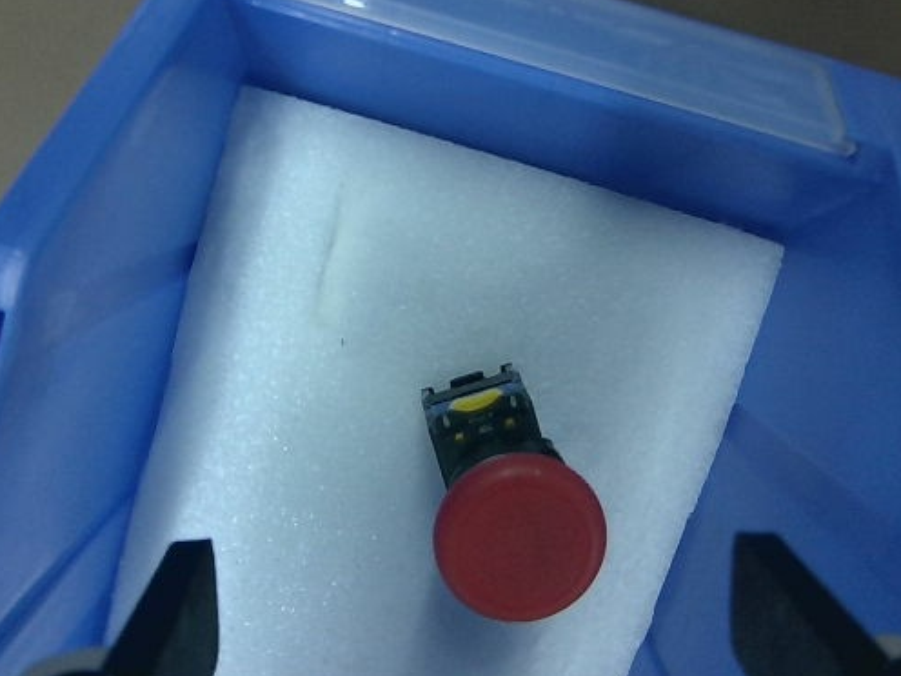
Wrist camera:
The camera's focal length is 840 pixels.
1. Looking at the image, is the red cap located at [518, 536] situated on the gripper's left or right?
right
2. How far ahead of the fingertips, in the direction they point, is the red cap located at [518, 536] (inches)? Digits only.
0.9
